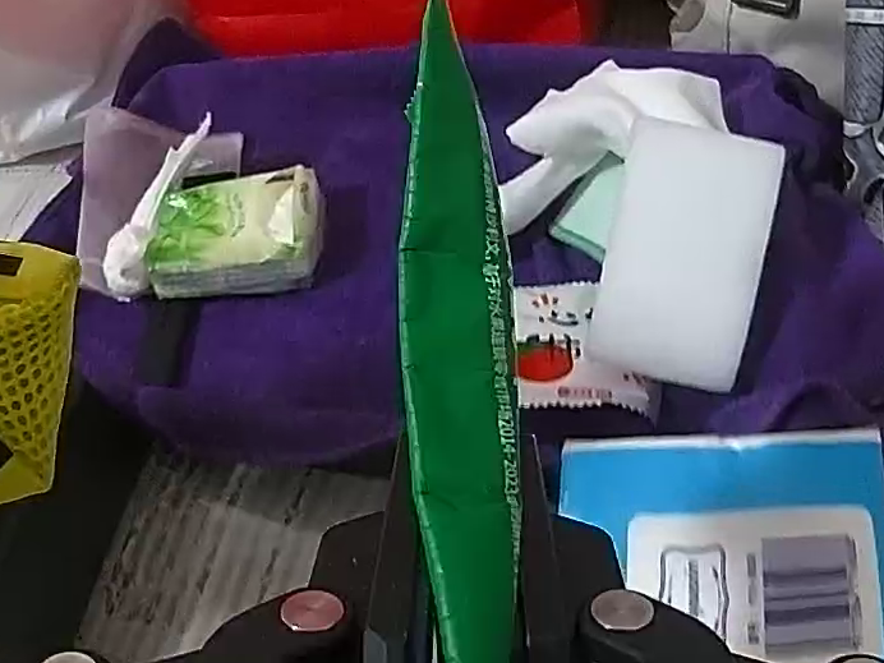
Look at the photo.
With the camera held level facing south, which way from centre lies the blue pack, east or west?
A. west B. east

A

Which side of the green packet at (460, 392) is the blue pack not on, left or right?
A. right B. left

B

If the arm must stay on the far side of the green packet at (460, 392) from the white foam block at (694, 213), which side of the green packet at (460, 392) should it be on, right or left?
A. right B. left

B

